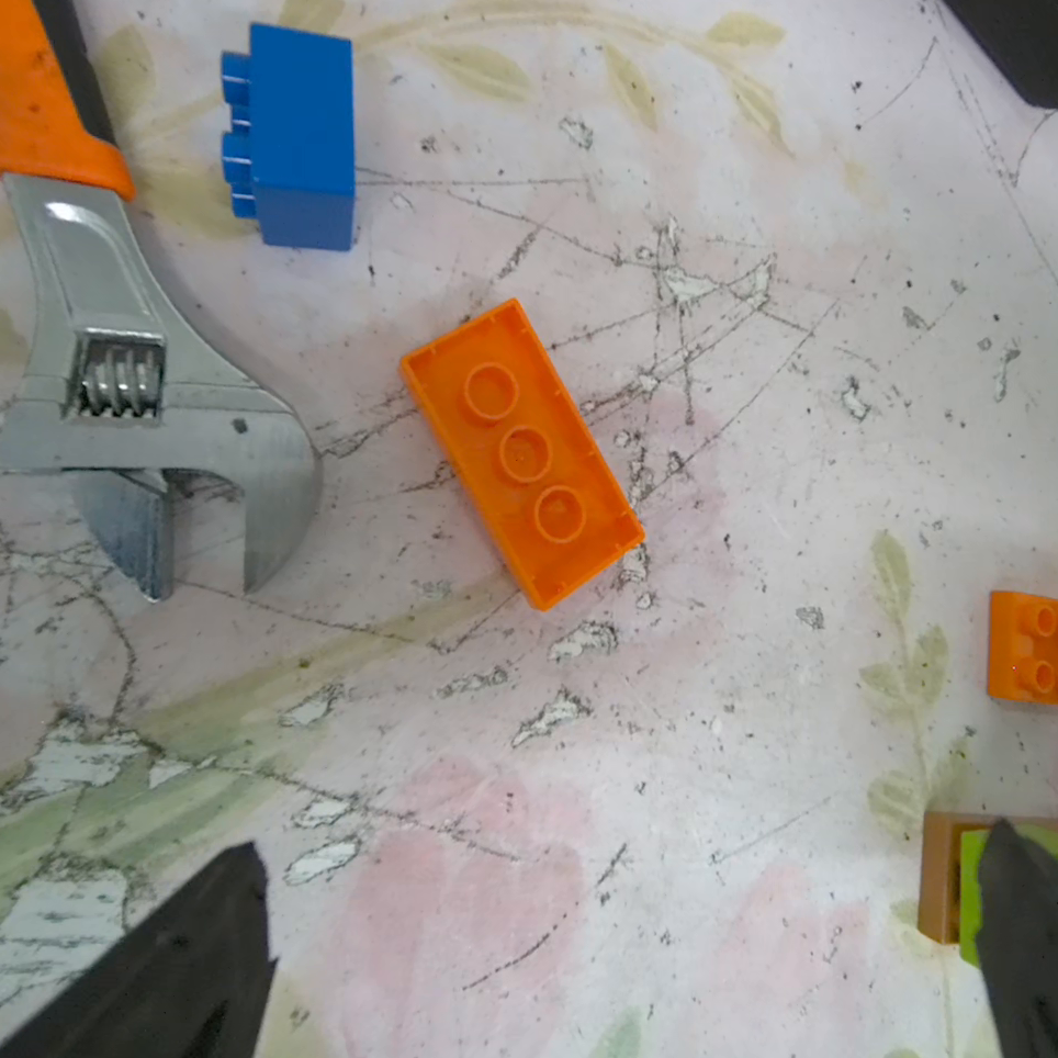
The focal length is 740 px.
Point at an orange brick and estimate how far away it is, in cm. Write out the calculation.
Pixel: (485, 384)
Edges: (456, 331), (593, 576)
Size in pixels = sqrt((593 - 456)^2 + (576 - 331)^2) = 281 px
Actual size: about 6.3 cm
Distance = focal length * actual size / size in pixels = 740 * 6.3 / 281 = 16.6 cm
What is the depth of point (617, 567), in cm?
19.5
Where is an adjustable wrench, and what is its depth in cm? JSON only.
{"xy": [134, 402], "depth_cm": 14.7}
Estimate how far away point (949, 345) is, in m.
0.249
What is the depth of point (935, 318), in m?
0.247
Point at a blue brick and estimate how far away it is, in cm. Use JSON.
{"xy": [288, 160], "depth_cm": 14.5}
